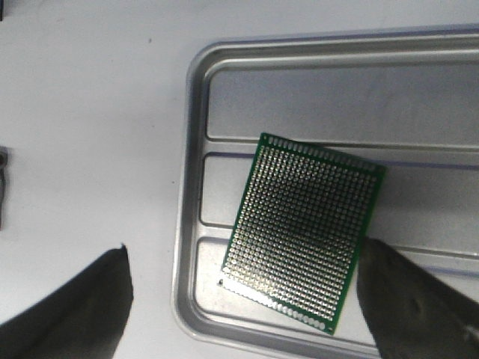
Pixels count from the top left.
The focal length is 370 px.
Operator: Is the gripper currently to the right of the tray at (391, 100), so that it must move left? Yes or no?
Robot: no
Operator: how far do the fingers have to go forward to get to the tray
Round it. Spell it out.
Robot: three inches
